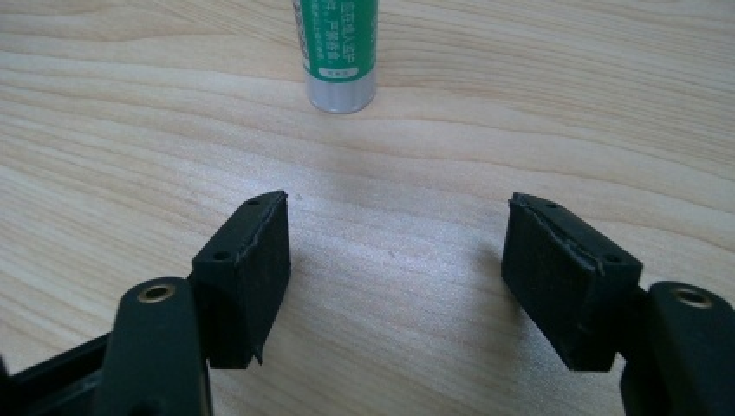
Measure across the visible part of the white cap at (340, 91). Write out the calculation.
Real size ≈ 2.3 cm
Endpoints: (308, 93), (375, 90)
Size in pixels = √((375 - 308)² + (93 - 90)²) = 67 px
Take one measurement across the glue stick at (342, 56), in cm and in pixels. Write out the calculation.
Real size ≈ 2.2 cm
Endpoints: (304, 56), (375, 56)
Size in pixels = 375 - 304 = 71 px
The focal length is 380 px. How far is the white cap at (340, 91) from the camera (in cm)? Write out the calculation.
Depth = focal length × real size / size in pixels = 380 × 2.3 / 67 = 13.0 cm
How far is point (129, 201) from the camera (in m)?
0.116
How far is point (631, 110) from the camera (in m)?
0.135
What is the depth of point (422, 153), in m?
0.125
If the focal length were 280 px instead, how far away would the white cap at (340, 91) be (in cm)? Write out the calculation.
Depth = focal length × real size / size in pixels = 280 × 2.3 / 67 = 9.6 cm
